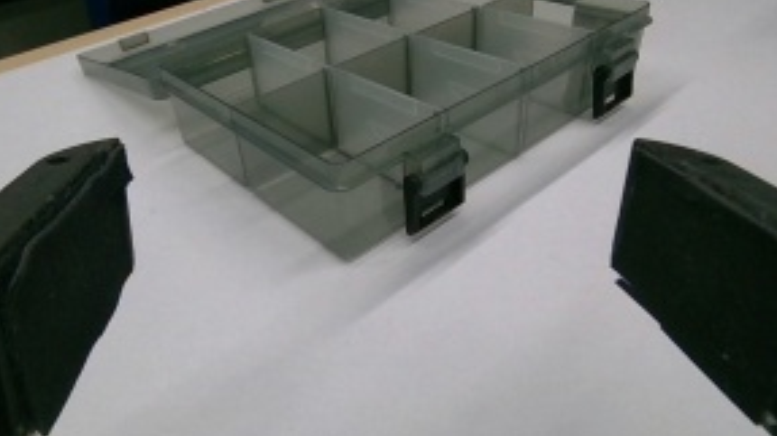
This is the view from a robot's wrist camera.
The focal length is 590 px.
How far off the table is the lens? 134 mm.
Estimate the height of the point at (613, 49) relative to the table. 32 mm.
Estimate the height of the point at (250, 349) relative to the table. 0 mm.
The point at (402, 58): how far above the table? 30 mm.
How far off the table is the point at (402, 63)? 27 mm.
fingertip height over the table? 68 mm.
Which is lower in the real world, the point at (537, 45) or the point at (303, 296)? The point at (303, 296).
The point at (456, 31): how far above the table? 31 mm.
